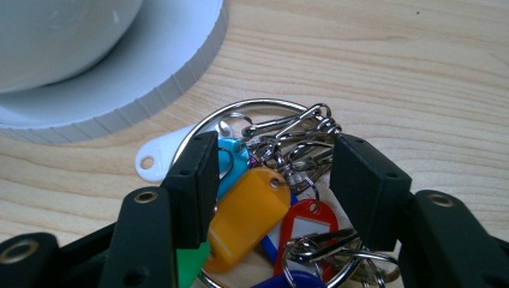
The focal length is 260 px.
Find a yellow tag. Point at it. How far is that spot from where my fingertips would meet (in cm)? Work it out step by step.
Where the fingertips would meet: at (274, 159), depth ≈ 11.2 cm
Yellow tag: at (253, 207), depth ≈ 9.6 cm
Ahead = object depth - fingertip depth = 9.6 - 11.2 = -1.6 cm
Right of the fingertips ≈ -0.9 cm
Down from the fingertips ≈ 1.7 cm
Total distance = sqrt(ahead^2 + right^2 + down^2) = sqrt((-1.6)^2 + (-0.9)^2 + 1.7^2) = 2.5 cm
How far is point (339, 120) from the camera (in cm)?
12.9
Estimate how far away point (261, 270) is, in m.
0.104
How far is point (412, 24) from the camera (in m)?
0.153
